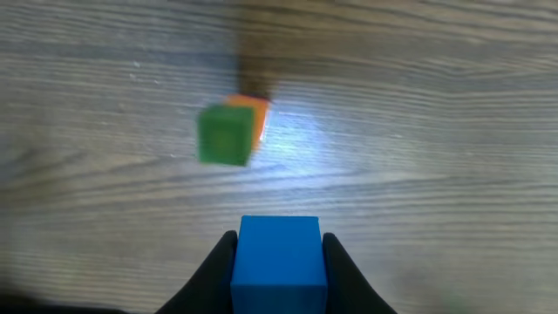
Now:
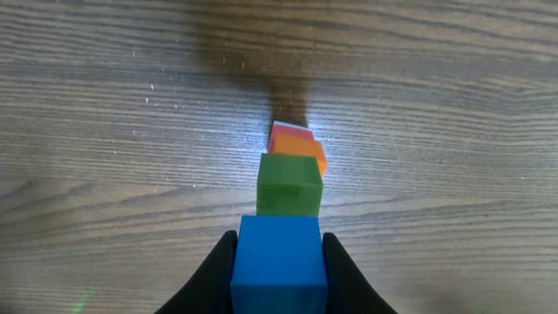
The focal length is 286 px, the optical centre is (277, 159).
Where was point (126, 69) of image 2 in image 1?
[115, 49]
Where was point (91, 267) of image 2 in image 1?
[82, 233]
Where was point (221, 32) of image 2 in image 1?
[194, 17]
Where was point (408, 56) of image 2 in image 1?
[355, 38]
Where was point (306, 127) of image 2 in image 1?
[270, 102]
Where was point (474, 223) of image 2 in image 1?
[430, 198]
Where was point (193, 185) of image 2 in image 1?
[174, 156]
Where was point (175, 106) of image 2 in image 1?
[156, 82]
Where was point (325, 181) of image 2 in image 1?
[290, 154]
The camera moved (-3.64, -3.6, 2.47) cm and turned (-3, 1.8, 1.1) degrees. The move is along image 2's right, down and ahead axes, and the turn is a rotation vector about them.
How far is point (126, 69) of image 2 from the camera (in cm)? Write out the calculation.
In image 1: (115, 49)
Lens distortion: small
With the camera's turn undone = (115, 49) rotated by (3, -1.8, -1.1) degrees = (97, 33)
Shift in y = 33 − 69 = -36 px
Pixels from centre = 33 − 159 = -126 px
Depth = (focal length × move down − pixels from centre × move ahead) / shift = (286 × (-3.6) − (-126) × 2.47) / (-36) = (-1029.6 − (-311.22)) / (-36) = -718.38 / (-36) = 20.0 cm
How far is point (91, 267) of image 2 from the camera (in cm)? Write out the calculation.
In image 1: (82, 233)
Lens distortion: small
With the camera's turn undone = (82, 233) rotated by (3, -1.8, -1.1) degrees = (72, 222)
Shift in y = 222 − 267 = -45 px
Pixels from centre = 222 − 159 = 63 px
Depth = (focal length × move down − pixels from centre × move ahead) / shift = (286 × (-3.6) − 63 × 2.47) / (-45) = (-1029.6 − 155.61) / (-45) = -1185.21 / (-45) = 26.3 cm
